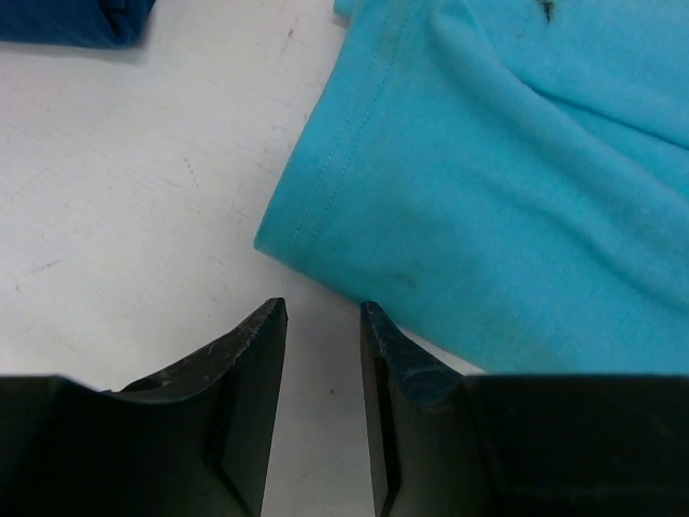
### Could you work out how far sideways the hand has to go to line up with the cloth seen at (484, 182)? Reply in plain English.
Measured sideways from the fingers, the position of the cloth seen at (484, 182) is 55 mm right.

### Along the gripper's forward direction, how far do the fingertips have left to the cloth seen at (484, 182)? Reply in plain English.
The forward offset of the cloth seen at (484, 182) from the gripper's fingertips along the approach axis is 29 mm.

